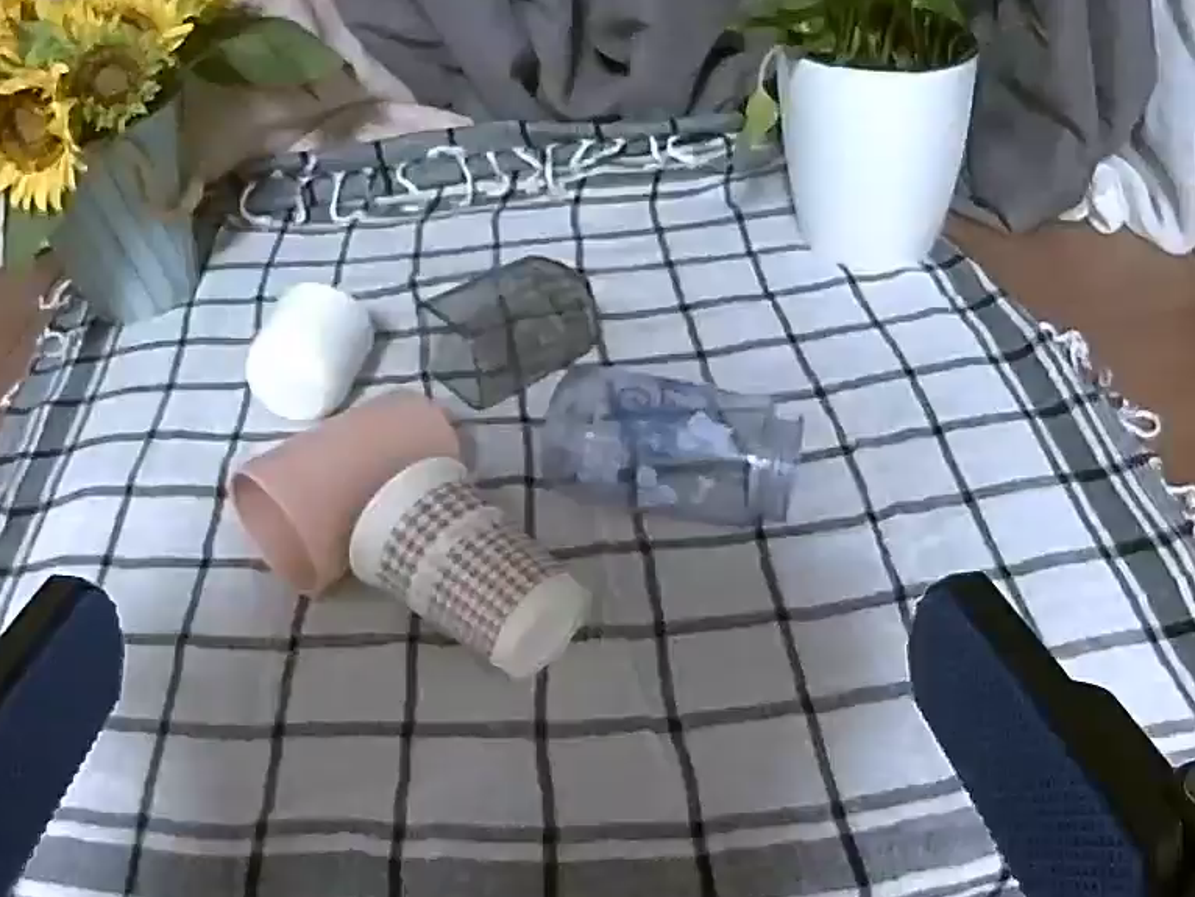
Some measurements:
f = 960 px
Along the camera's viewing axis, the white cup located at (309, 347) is 55.7 cm out.
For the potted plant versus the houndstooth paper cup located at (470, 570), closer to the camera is the houndstooth paper cup.
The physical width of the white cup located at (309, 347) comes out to 6.7 cm.
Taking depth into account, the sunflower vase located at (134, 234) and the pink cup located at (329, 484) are 31.9 cm apart.
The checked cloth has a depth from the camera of 35.6 cm.
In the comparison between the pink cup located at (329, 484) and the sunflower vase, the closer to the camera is the pink cup.
